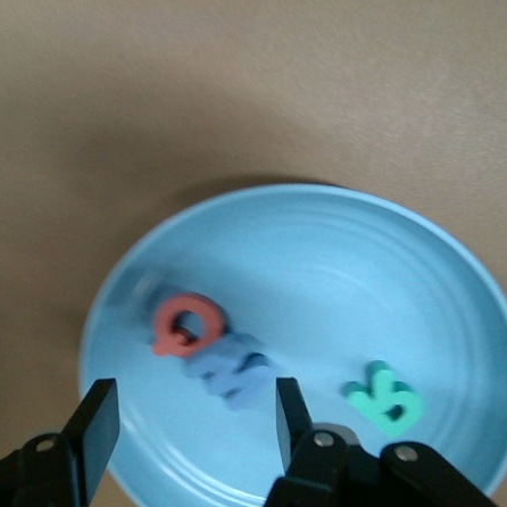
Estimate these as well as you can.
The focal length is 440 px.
- how much further does the gripper need to advance to be level with the blue plate at pixel [334, 276]
Use a full sentence.
- Along the gripper's pointing direction, the blue plate at pixel [334, 276] lies ahead of the fingertips by 41mm.
- Sideways distance, fingertips to the blue plate at pixel [334, 276]? Use a full sentence.
- Compared with the fingertips, the blue plate at pixel [334, 276] sits off to the side by 61mm to the right.
- What vertical correction in the tool frame aligns the tool tip with the blue plate at pixel [334, 276]? Use a full sentence.
- In the eye-in-hand camera, the up/down gap between the gripper's aim and the blue plate at pixel [334, 276] is 37mm up.
